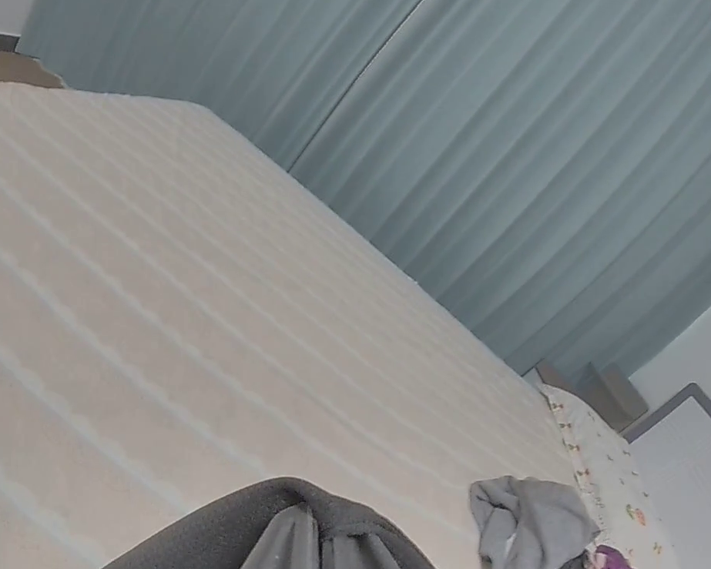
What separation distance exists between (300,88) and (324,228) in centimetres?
70.9

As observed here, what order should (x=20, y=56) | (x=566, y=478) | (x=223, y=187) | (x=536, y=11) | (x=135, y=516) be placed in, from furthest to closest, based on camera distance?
(x=20, y=56)
(x=536, y=11)
(x=566, y=478)
(x=223, y=187)
(x=135, y=516)

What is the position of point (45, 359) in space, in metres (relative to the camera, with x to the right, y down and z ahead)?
(-0.260, 0.060, 0.273)

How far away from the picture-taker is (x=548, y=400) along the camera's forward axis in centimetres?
127.6

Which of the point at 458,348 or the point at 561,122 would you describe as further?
the point at 561,122

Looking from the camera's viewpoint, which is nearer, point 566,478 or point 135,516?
point 135,516

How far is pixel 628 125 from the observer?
4.183 feet

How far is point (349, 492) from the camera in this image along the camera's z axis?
1.323ft

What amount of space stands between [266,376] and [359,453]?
0.489 feet

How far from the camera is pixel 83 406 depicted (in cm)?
27.1

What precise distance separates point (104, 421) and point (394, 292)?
81.7 centimetres

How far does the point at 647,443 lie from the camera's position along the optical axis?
1228 millimetres

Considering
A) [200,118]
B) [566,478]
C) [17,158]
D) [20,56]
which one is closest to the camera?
[17,158]

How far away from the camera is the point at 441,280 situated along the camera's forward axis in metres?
1.583

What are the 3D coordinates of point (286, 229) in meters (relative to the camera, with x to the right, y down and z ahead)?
(-0.148, -0.119, 0.847)

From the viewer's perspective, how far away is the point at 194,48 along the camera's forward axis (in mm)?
1404

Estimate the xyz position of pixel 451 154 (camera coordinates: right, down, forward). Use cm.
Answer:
(35.3, -47.5, 141.7)

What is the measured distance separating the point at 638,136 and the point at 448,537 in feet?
5.018

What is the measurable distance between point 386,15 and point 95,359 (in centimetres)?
145.6

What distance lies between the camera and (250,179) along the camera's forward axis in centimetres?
95.1

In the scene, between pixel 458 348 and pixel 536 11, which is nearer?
pixel 458 348

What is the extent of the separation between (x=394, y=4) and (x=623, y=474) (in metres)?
1.675

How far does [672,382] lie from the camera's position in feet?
4.451
